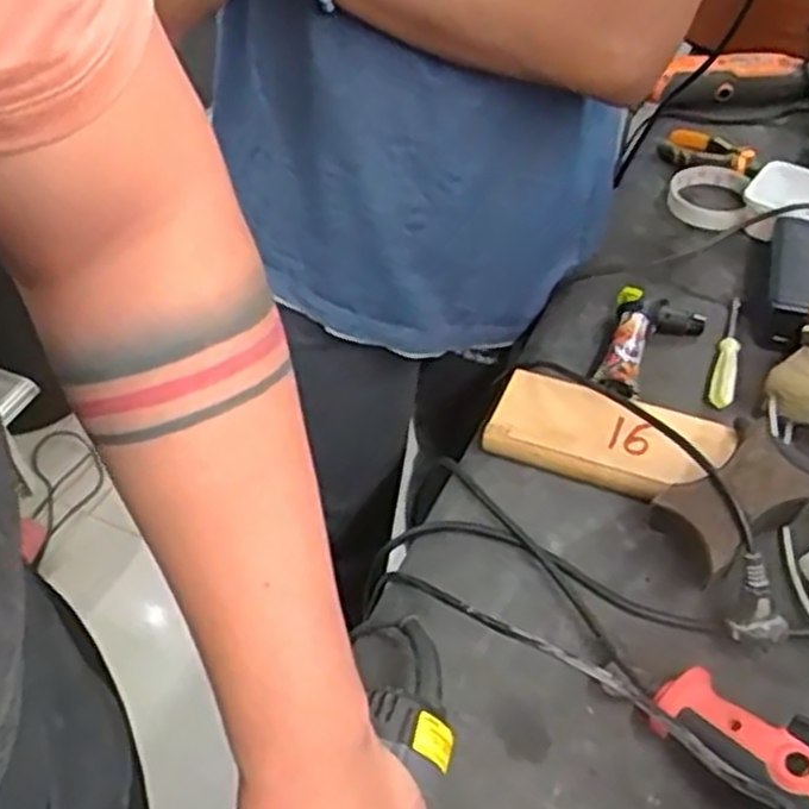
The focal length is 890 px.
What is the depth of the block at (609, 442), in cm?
66.7
